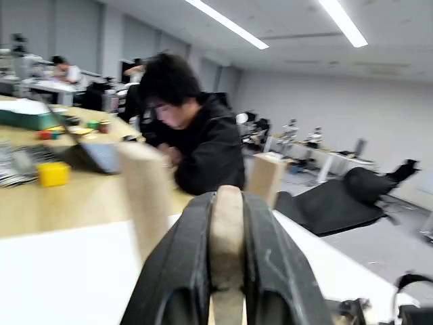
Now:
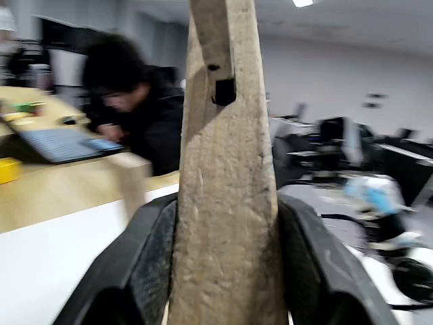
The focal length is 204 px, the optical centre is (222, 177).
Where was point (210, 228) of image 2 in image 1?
moved
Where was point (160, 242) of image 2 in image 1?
on the gripper
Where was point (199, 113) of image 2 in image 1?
moved
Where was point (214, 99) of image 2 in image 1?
moved
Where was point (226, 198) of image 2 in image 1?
moved
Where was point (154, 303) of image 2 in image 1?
on the gripper
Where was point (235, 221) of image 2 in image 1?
moved
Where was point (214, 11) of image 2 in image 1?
moved
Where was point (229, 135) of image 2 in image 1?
moved
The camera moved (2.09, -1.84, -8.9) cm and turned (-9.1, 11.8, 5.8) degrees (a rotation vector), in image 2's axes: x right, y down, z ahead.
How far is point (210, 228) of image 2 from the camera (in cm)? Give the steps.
In image 1: it moved, so can't triangulate
Estimated depth ≈ 7.4 cm
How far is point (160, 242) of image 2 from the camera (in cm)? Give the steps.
In image 1: it moves with the camera, so can't triangulate
Estimated depth ≈ 6.5 cm
